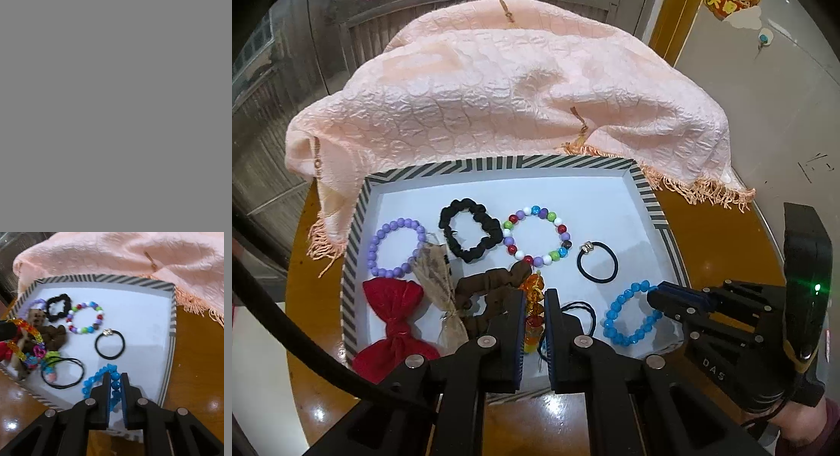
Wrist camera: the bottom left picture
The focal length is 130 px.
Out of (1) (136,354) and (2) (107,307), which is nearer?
(1) (136,354)

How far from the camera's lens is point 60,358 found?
0.597 feet

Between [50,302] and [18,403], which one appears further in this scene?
[50,302]

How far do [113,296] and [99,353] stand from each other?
11.4 centimetres

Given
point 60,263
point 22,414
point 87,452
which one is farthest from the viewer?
point 60,263

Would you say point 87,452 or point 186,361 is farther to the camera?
point 186,361

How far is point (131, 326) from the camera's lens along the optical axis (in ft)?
0.640

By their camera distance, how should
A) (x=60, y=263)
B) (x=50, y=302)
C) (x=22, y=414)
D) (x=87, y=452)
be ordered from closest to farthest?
(x=87, y=452), (x=22, y=414), (x=50, y=302), (x=60, y=263)

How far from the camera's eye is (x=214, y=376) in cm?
14.0

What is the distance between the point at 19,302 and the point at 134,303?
267mm

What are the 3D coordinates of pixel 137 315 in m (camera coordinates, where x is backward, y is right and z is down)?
(-0.202, 0.041, -0.045)

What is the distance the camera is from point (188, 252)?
0.503 ft

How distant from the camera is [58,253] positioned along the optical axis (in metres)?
0.234

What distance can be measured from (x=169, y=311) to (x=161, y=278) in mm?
90

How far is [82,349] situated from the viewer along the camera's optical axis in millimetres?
192

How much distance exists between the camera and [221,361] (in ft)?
0.481

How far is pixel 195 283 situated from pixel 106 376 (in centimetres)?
23.8

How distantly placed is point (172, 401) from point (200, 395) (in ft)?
0.141

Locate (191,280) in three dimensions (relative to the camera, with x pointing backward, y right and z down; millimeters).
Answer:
(-195, 155, -124)

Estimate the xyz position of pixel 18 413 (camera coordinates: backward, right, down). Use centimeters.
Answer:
(-15.8, -16.5, 12.2)

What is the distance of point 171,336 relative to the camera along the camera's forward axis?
150mm

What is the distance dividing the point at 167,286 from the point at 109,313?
11.0 cm

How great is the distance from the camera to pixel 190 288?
0.684ft
